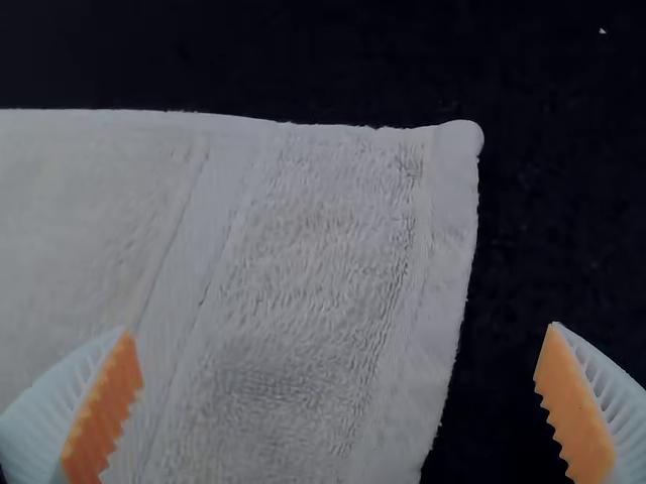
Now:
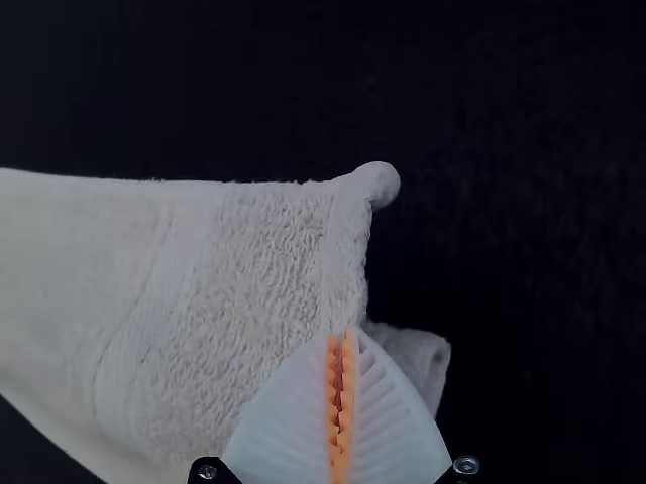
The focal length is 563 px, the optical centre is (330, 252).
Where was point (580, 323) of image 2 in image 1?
out of view
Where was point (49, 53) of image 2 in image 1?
out of view
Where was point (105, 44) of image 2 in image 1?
out of view
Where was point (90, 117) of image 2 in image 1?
out of view
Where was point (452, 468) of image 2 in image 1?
on the gripper
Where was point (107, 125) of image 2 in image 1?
out of view
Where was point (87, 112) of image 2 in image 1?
out of view
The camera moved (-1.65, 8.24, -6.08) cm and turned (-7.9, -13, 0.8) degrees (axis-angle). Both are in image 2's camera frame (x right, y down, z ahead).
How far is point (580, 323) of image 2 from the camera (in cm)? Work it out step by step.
In image 1: out of view, so can't triangulate
Depth ~ 15.3 cm
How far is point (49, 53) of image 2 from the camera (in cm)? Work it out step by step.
In image 1: out of view, so can't triangulate
Depth ~ 33.3 cm
